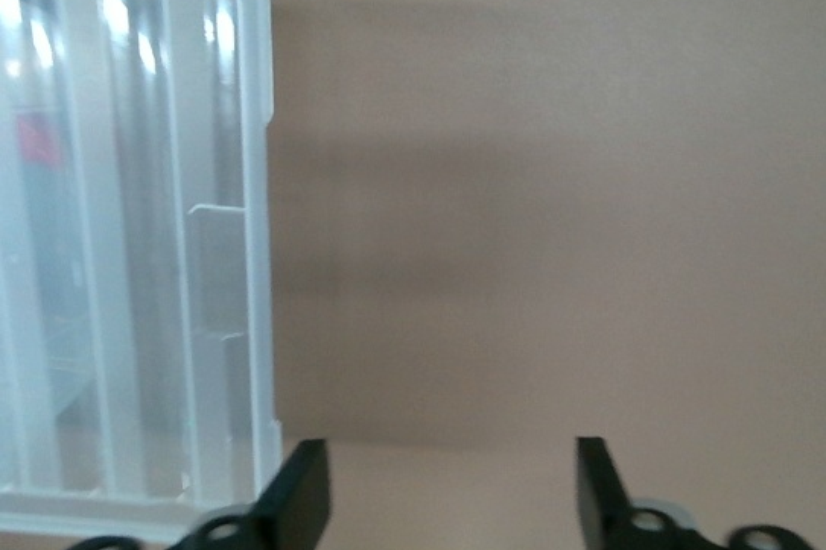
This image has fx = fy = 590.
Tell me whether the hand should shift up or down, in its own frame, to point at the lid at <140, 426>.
down
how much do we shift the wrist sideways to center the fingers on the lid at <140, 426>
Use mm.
left 226 millimeters
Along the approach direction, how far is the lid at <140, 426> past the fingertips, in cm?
22.8 centimeters
